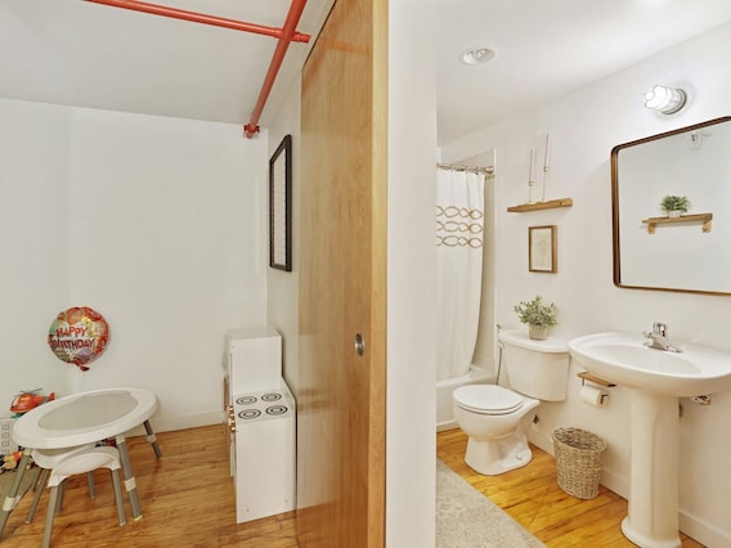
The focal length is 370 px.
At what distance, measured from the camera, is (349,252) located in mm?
1123

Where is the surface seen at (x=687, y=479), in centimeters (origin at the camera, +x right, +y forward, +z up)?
(155, 182, -99)

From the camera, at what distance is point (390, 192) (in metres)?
0.96

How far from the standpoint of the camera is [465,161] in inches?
128

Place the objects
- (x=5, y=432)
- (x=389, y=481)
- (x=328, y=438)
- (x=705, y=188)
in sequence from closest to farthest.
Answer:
(x=389, y=481)
(x=328, y=438)
(x=705, y=188)
(x=5, y=432)

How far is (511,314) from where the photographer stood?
282 centimetres

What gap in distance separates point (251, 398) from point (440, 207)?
6.23 ft

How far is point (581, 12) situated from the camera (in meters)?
1.59

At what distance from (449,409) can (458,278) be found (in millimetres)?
1027

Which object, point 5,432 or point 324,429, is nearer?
point 324,429

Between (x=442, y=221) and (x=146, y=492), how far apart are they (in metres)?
2.59

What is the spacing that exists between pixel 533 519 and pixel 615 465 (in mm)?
622

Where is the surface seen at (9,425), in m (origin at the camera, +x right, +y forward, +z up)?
(-2.31, 2.30, -0.98)

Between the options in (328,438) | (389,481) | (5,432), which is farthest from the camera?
(5,432)

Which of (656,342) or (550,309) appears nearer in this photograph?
(656,342)

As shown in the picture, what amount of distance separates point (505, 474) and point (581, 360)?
0.97 m

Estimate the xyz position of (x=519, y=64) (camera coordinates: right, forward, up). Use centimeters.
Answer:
(83, 202, 114)

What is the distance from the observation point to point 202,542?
66.6 inches

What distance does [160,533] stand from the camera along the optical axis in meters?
1.73

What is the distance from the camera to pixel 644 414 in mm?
1729

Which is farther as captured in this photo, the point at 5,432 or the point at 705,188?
the point at 5,432

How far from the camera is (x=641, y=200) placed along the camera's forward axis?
6.63 feet

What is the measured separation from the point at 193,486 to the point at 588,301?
2595 mm
